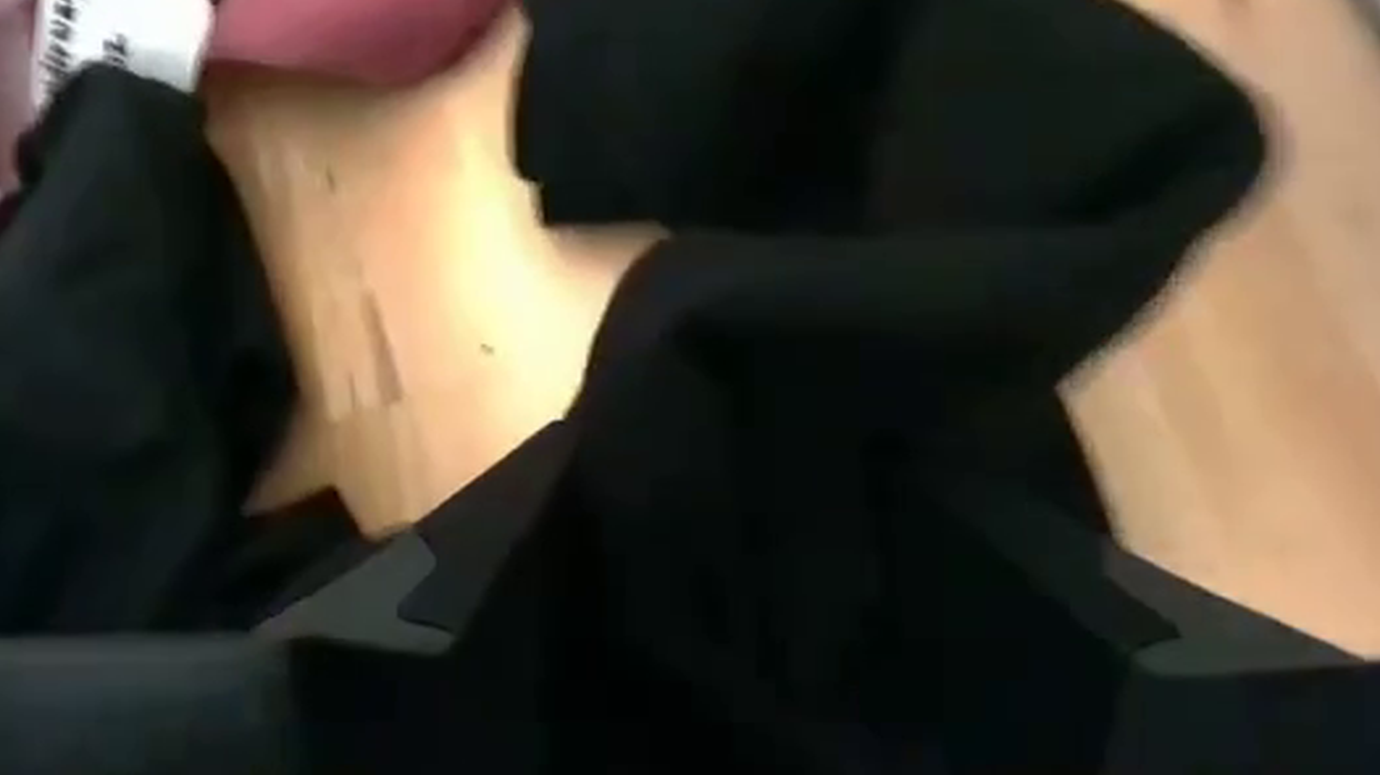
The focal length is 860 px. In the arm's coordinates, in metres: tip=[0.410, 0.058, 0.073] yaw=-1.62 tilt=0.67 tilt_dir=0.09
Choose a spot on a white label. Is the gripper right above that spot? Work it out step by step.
White label: pixel (114, 14)
Where the gripper would land: (737, 464)
Error right in the image ≈ -0.140 m
Error up in the image ≈ 0.110 m
Image right, in the arm's axes = (cos(yaw), sin(yaw)) = (cos(-1.62), sin(-1.62)) = (-0.049, -0.999)
Image up, in the arm's axes = (-sin(yaw), cos(yaw)) = (0.999, -0.049)
Move = error right × image right + error up × image up = -0.140 × (-0.049, -0.999) + 0.110 × (0.999, -0.049) = (0.117, 0.134) m
New position = tip + move = (0.410, 0.058) + (0.117, 0.134) = (0.527, 0.192) m
Distance to move = √(0.117² + 0.134²) = 0.178 m
Lined up (within 0.02 m)? 0.178 ≥ 0.02, so no
